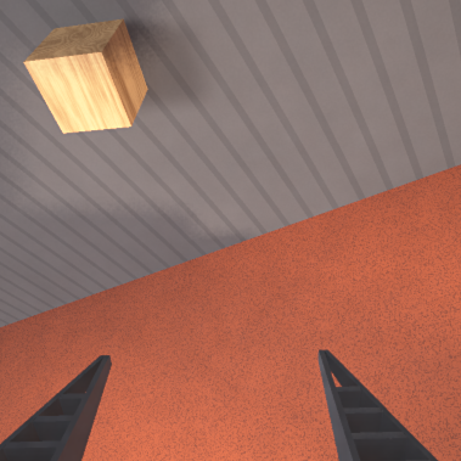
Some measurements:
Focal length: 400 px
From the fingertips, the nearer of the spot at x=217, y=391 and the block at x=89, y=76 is the block at x=89, y=76.
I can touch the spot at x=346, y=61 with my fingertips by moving 5.2 centimetres to the right, 8.5 centimetres up and 7.5 centimetres forward.
